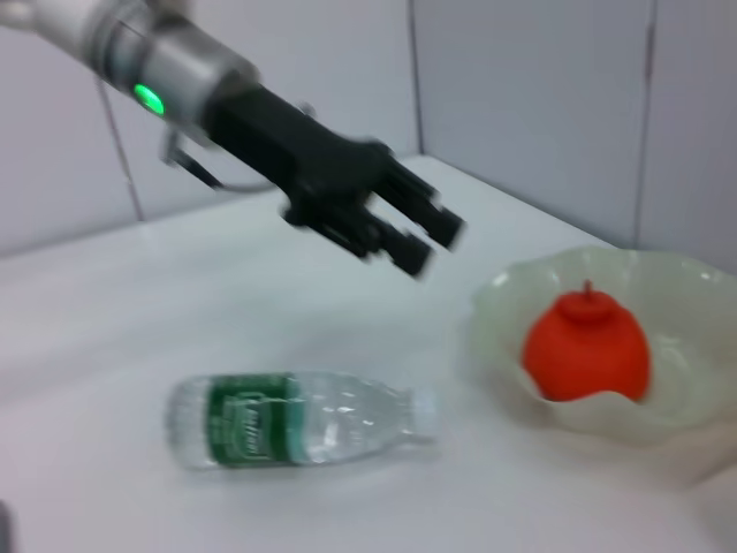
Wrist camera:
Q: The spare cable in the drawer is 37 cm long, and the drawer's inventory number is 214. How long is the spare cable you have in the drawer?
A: 37 cm
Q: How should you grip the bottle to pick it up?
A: Close your fingers gently around its middle so you don't crush the thin plastic.
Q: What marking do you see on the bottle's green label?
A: White lettering
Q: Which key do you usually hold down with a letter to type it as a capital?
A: The Shift key
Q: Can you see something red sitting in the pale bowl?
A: Yes, a round red object is sitting in the bowl.
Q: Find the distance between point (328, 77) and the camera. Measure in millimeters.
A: 909
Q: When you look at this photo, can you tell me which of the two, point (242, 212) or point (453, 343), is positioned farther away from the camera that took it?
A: point (242, 212)
